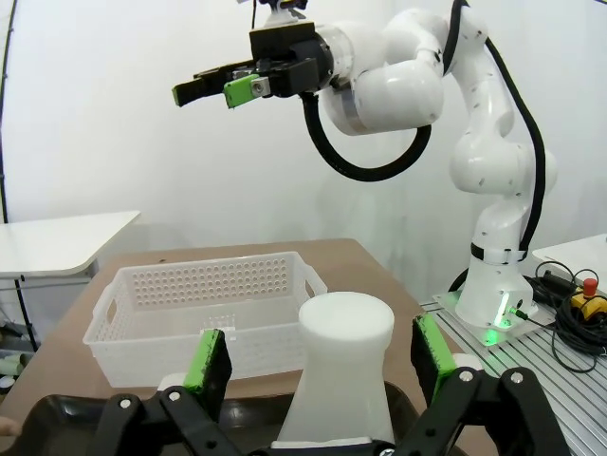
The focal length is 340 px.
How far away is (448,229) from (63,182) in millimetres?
1723

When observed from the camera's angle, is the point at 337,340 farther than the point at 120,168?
No

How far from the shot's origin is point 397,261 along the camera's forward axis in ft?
5.093

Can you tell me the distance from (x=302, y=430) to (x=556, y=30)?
2084 mm

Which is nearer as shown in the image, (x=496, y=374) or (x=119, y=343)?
(x=119, y=343)

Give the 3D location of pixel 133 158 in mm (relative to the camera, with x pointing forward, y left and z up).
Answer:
(1195, 654, 287)

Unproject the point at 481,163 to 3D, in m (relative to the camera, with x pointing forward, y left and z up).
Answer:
(0.577, -0.334, 0.129)

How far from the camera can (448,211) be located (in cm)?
149.3

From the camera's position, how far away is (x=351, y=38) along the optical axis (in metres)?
0.413

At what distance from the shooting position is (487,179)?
1.903 ft

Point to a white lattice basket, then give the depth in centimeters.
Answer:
(204, 304), 51.9 centimeters

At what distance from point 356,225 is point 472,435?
122.0 cm

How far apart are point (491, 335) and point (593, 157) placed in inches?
68.42

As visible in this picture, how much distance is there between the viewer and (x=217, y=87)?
364 mm

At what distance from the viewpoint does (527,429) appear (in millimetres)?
67

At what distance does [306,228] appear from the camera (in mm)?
1423

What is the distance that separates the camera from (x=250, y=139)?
1.264 metres

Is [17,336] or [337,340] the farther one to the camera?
[17,336]
